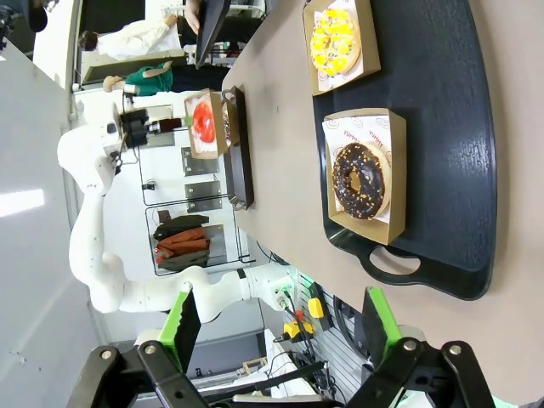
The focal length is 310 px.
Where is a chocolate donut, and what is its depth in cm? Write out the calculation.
Location: (358, 161)
Endpoints: (361, 144), (361, 218)
Size in pixels = 218 − 144 = 74 px
Real size ≈ 8.8 cm
Distance from the camera = focal length × real size / size in pixels = 310 × 8.8 / 74 = 36.9 cm
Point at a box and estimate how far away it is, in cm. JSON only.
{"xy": [380, 231], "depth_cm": 33.2}
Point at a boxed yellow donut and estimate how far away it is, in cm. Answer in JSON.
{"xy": [338, 27], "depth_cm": 32.6}
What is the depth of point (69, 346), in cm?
269.6
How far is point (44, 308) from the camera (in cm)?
237.5
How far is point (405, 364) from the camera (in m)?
0.079
